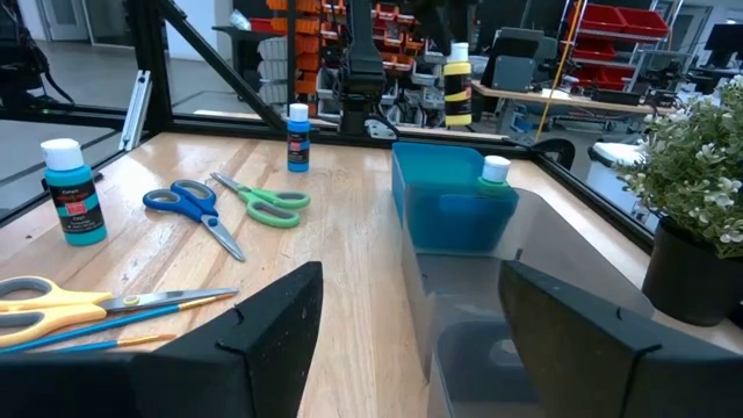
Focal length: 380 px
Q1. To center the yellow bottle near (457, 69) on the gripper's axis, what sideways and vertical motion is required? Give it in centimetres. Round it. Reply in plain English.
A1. Needs 9 cm to the right and 6 cm up to point at the yellow bottle near (457, 69).

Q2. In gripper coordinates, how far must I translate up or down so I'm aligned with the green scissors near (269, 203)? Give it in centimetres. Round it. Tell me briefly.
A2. Go 10 cm down.

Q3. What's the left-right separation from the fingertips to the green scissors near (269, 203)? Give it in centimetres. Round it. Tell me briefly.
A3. Looks like 14 cm to the left.

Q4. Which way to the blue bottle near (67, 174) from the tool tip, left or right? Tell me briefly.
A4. Left, I think.

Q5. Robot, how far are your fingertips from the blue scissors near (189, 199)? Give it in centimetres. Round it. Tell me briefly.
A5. 42 cm in a straight line.

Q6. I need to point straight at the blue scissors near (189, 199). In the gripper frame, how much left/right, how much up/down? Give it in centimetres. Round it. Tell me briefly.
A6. Move 23 cm to the left and 9 cm down.

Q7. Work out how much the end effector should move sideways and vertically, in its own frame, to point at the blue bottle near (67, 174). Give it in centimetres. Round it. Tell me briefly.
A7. Shift 29 cm to the left and 3 cm down.

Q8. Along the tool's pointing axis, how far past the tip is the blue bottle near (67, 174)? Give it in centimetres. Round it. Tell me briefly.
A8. About 23 cm.

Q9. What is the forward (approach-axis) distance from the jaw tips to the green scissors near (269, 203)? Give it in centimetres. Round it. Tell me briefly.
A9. It's 34 cm.

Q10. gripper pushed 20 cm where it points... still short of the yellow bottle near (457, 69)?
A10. yes

